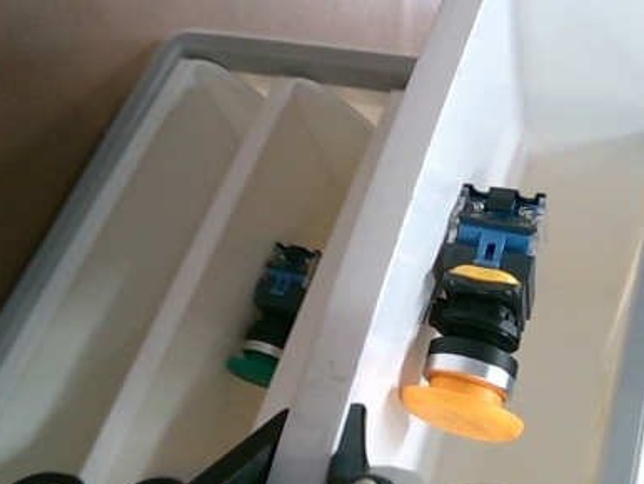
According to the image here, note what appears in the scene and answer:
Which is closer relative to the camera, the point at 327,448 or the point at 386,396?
the point at 327,448

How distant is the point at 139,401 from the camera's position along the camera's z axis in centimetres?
29.9

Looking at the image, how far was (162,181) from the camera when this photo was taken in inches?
14.49

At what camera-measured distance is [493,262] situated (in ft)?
0.707

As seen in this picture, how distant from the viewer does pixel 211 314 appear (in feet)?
1.110

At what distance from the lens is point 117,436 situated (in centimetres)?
29.4

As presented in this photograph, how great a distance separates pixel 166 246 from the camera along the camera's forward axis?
373mm

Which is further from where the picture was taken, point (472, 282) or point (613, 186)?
point (613, 186)

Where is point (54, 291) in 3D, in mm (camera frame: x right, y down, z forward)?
(-133, 24, 332)

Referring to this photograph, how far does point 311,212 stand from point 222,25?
142 mm

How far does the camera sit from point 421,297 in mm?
225

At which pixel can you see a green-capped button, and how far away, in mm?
(264,322), 373 mm

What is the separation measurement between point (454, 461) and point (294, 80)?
0.209 m

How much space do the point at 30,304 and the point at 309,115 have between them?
0.176m

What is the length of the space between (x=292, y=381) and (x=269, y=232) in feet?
0.371

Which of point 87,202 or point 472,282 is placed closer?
point 472,282

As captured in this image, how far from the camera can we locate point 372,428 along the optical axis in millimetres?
215

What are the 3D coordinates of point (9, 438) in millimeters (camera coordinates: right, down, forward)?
(-148, 93, 321)
